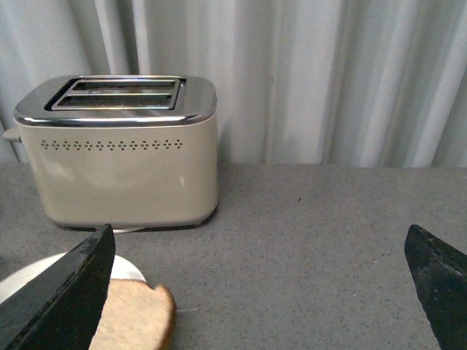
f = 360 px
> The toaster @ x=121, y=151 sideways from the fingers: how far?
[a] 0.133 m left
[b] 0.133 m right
a
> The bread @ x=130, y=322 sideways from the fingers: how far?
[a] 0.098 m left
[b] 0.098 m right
a
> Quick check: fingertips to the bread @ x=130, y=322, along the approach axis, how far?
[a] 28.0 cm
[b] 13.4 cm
b
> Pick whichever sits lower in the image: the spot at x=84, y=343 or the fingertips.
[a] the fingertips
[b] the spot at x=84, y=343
b
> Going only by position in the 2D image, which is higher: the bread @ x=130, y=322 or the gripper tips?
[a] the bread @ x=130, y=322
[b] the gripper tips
b
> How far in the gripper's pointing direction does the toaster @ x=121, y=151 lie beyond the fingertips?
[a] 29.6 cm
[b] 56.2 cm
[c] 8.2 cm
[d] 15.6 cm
a
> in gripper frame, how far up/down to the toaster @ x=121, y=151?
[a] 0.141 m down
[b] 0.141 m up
a
